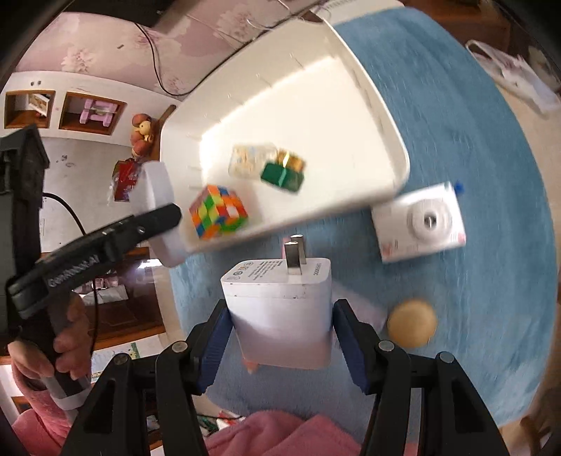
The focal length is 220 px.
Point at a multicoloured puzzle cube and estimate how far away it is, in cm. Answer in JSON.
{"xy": [217, 210], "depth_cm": 26.2}
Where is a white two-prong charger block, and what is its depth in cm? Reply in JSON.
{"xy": [281, 302], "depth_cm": 9.3}
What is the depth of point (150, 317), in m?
2.05
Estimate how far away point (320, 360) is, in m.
0.10
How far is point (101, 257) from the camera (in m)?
0.08
